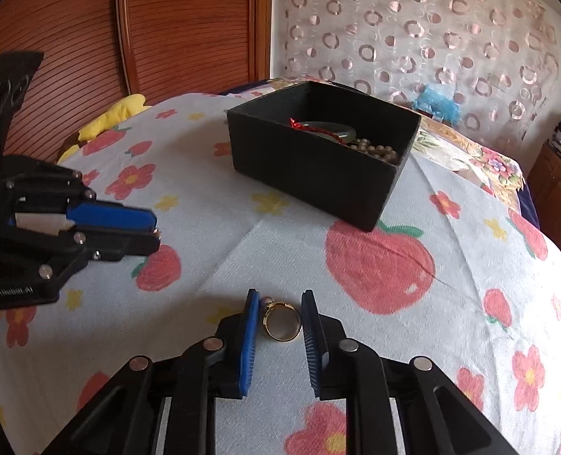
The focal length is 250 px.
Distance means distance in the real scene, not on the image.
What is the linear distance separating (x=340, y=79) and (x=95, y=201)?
84.49 inches

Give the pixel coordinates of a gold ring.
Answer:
(281, 320)

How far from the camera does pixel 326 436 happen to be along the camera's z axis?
0.080m

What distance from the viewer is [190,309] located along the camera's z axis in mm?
123

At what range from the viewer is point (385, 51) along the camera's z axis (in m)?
1.385

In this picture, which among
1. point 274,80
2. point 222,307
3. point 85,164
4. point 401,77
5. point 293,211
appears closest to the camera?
point 222,307

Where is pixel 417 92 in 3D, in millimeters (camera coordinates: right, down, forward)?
(1060, -1070, 1473)

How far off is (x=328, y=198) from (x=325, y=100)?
0.138 metres

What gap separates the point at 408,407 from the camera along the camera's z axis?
5.5cm

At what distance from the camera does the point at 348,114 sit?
0.753 feet

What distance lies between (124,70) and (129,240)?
862mm

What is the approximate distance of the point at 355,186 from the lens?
14.4cm

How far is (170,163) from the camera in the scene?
0.219m

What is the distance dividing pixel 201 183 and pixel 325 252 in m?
0.117

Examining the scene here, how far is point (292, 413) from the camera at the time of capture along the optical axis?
0.089 m

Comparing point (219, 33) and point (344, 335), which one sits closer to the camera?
point (344, 335)

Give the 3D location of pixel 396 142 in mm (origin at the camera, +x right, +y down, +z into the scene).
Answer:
(112, -84, 210)

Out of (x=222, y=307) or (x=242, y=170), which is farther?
(x=242, y=170)
